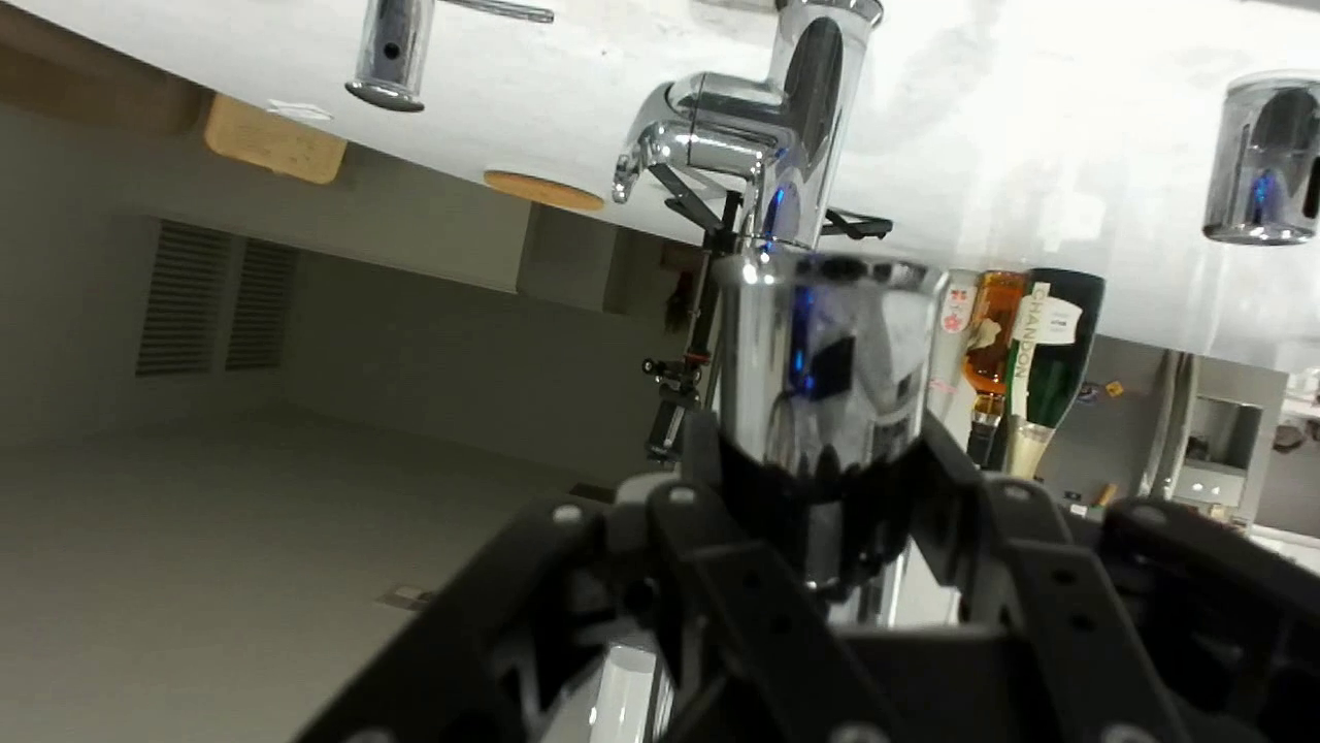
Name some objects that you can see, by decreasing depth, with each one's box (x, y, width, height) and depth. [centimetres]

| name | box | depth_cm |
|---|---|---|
| amber liquor bottle | [963, 270, 63, 200] | 105.4 |
| green champagne bottle | [1006, 268, 100, 211] | 94.4 |
| chrome faucet | [613, 0, 270, 250] | 34.2 |

